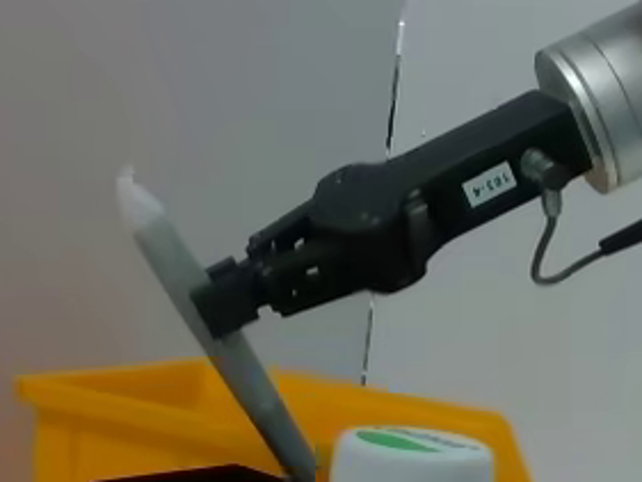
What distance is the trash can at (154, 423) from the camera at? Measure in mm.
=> 595
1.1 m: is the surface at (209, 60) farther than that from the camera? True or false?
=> False.
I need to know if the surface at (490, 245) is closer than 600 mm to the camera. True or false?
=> False.
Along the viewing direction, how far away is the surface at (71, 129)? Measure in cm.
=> 71.3
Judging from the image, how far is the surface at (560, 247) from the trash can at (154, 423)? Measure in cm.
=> 41.2
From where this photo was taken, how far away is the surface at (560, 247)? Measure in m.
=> 0.927
